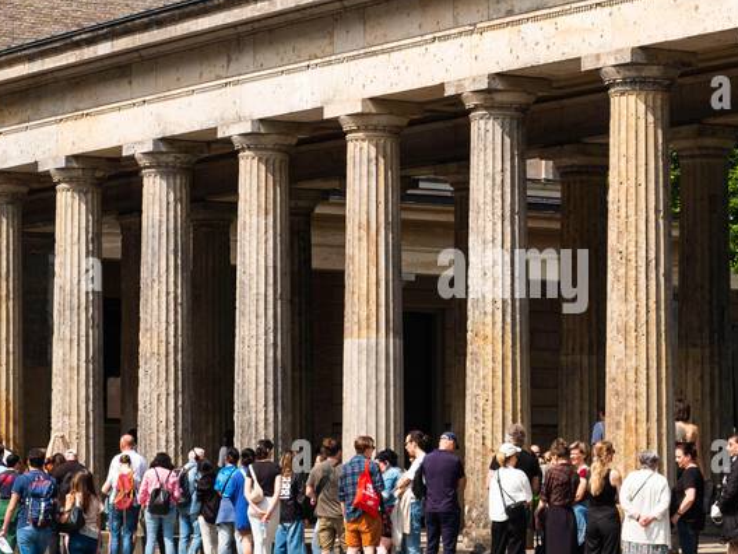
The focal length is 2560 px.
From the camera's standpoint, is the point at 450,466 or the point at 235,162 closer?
the point at 450,466

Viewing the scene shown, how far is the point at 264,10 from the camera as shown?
37471 mm

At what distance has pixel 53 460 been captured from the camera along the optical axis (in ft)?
122

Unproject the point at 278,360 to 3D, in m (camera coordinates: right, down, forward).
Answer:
(-1.35, 1.25, 38.68)

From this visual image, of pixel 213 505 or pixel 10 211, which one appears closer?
pixel 213 505

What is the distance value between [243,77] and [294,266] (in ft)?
28.8

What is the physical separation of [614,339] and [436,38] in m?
5.21

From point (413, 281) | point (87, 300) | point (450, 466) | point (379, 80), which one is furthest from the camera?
point (413, 281)

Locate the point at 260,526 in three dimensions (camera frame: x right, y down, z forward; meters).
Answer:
(-1.42, 3.27, 33.69)

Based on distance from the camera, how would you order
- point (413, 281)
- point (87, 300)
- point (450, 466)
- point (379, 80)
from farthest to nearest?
point (413, 281)
point (87, 300)
point (379, 80)
point (450, 466)

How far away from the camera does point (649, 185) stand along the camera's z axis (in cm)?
3175

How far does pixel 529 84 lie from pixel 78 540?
9.79 m

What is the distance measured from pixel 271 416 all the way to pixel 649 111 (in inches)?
368

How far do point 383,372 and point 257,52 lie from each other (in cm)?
550

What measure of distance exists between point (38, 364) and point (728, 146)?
2340 cm

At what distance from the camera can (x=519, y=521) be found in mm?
29591

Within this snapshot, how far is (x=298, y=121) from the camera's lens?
37874mm

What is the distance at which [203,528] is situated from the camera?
3636 cm

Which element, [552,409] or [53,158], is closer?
[53,158]

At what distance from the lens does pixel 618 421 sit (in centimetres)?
3203

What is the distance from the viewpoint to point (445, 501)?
99.9 ft

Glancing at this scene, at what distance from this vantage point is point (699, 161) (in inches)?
1502

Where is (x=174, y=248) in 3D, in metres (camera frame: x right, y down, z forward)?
(-3.05, -0.45, 40.45)
